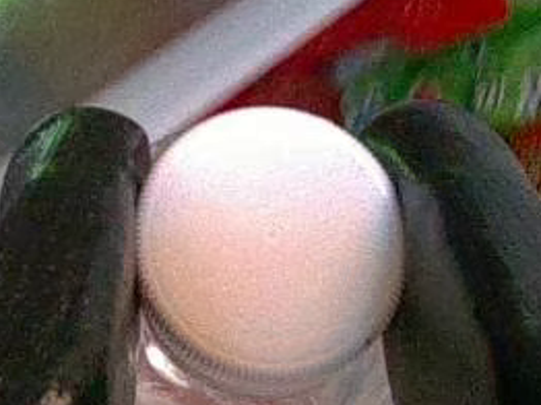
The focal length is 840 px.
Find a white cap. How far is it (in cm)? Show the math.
Position in the image: (269, 213)
Endpoints: (271, 108), (271, 387)
Size in pixels = 387 - 108 = 279 px
Real size ≈ 2.8 cm
Depth = focal length * real size / size in pixels = 840 * 2.8 / 279 = 8.4 cm
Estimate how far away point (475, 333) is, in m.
0.065
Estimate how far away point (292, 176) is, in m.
0.086
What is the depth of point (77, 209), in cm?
7.6
